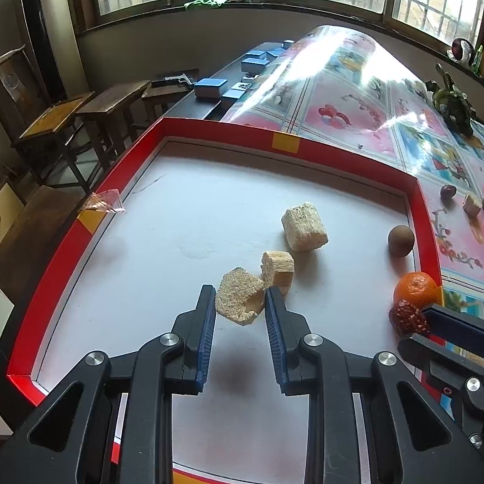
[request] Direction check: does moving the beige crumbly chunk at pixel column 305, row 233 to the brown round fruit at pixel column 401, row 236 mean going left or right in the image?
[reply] right
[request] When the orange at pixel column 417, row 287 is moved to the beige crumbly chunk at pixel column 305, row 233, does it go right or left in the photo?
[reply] left
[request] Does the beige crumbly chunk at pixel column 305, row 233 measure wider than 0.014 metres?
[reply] Yes.
